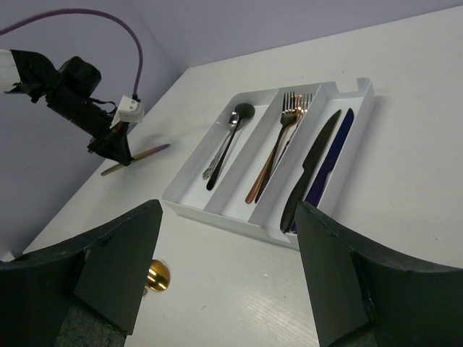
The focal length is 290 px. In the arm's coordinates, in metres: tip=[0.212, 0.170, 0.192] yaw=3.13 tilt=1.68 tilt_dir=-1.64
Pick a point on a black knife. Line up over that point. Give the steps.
Black knife: at (315, 152)
Spot straight below the gripper: (330, 320)
Error right in the image ~ 0.033 m (measured in the arm's xy plane; from this camera angle, the point appears left of the landing spot)
Error up in the image ~ 0.212 m
Image right, in the arm's axes = (cos(yaw), sin(yaw)) = (cos(3.13), sin(3.13)) = (-1.000, 0.012)
Image up, in the arm's axes = (-sin(yaw), cos(yaw)) = (-0.012, -1.000)
Move = error right * image right + error up * image up = 0.033 * (-1.000, 0.012) + 0.212 * (-0.012, -1.000) = (-0.036, -0.212) m
Goal = tip + move = (0.212, 0.170) + (-0.036, -0.212) = (0.176, -0.042) m
Length of the move = sqrt((-0.036)**2 + (-0.212)**2) = 0.215 m
Already lined up (within 0.02 m)? 0.215 >= 0.02, so no
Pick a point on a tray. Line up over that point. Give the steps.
Tray: at (221, 207)
Spot straight below the gripper: (330, 320)
Error right in the image ~ -0.118 m
Error up in the image ~ 0.171 m
Image right, in the arm's axes = (cos(yaw), sin(yaw)) = (cos(3.13), sin(3.13)) = (-1.000, 0.012)
Image up, in the arm's axes = (-sin(yaw), cos(yaw)) = (-0.012, -1.000)
Move = error right * image right + error up * image up = -0.118 * (-1.000, 0.012) + 0.171 * (-0.012, -1.000) = (0.116, -0.172) m
Goal = tip + move = (0.212, 0.170) + (0.116, -0.172) = (0.328, -0.002) m
Length of the move = sqrt(0.116**2 + (-0.172)**2) = 0.207 m
Already lined up (within 0.02 m)? 0.207 >= 0.02, so no
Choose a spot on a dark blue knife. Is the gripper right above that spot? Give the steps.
Dark blue knife: at (317, 188)
Spot straight below the gripper: (330, 320)
Error right in the image ~ 0.021 m (measured in the arm's xy plane; from this camera angle, the point appears left of the landing spot)
Error up in the image ~ 0.149 m
Image right, in the arm's axes = (cos(yaw), sin(yaw)) = (cos(3.13), sin(3.13)) = (-1.000, 0.012)
Image up, in the arm's axes = (-sin(yaw), cos(yaw)) = (-0.012, -1.000)
Move = error right * image right + error up * image up = 0.021 * (-1.000, 0.012) + 0.149 * (-0.012, -1.000) = (-0.023, -0.149) m
Goal = tip + move = (0.212, 0.170) + (-0.023, -0.149) = (0.189, 0.021) m
Length of the move = sqrt((-0.023)**2 + (-0.149)**2) = 0.151 m
Lined up (within 0.02 m)? 0.151 >= 0.02, so no
